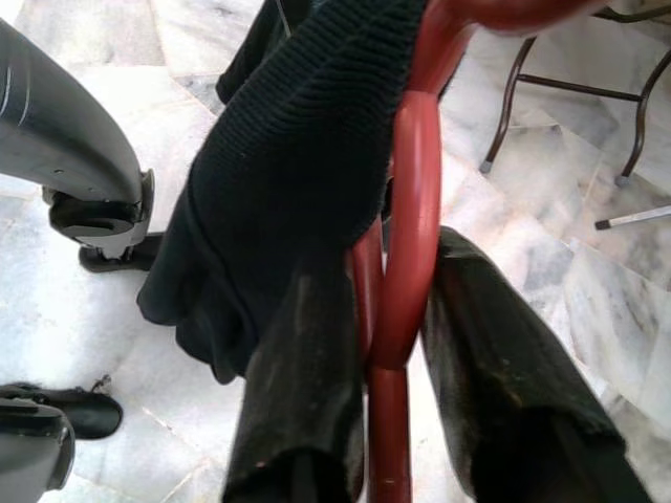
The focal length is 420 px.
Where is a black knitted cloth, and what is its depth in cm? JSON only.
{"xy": [289, 167], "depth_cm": 9.1}
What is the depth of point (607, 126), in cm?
118.1
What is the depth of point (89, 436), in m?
0.643
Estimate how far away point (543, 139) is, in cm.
109.0
